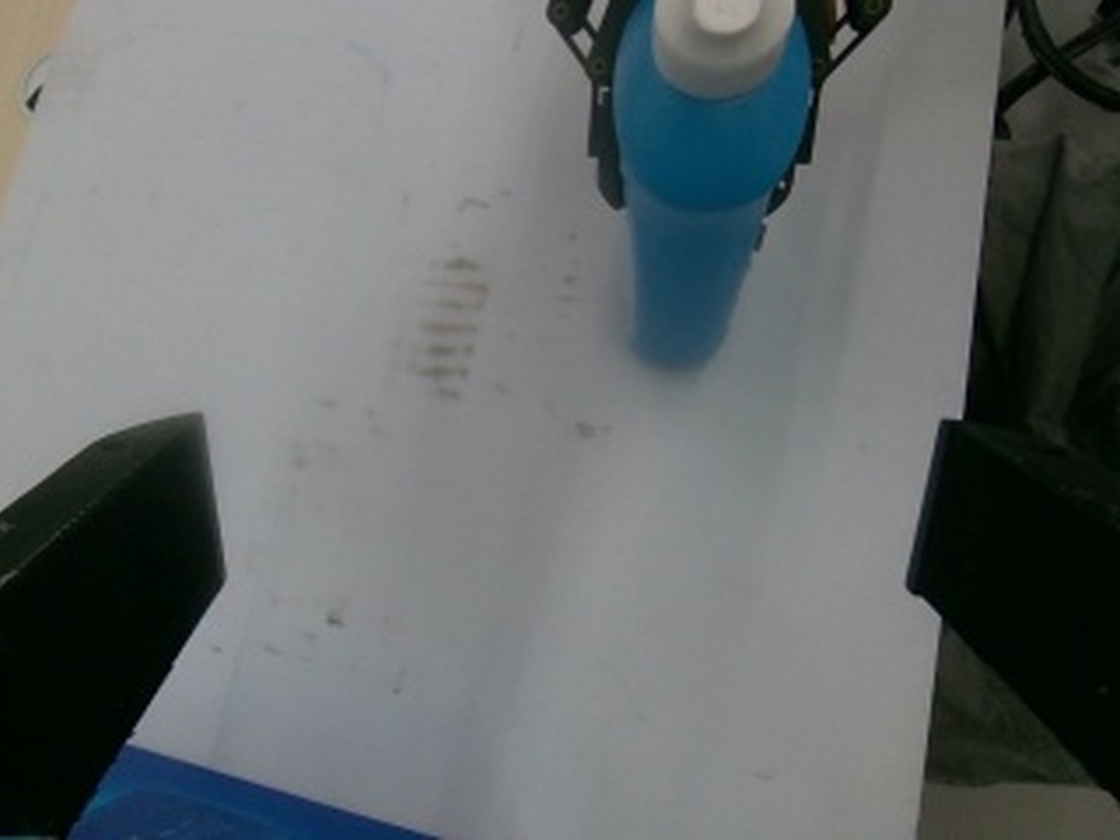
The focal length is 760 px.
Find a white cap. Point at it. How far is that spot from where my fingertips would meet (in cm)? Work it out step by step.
Where the fingertips would meet: at (552, 470), depth ≈ 11.4 cm
White cap: at (712, 57), depth ≈ 17.4 cm
Ahead = object depth - fingertip depth = 17.4 - 11.4 = 6.0 cm
Right of the fingertips ≈ 4.2 cm
Down from the fingertips ≈ -9.1 cm
Straight-line distance = sqrt(ahead^2 + right^2 + down^2) = sqrt(6.0^2 + 4.2^2 + (-9.1)^2) = 11.7 cm
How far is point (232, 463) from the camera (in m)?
0.372
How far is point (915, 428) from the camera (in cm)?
33.8
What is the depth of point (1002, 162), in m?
0.487
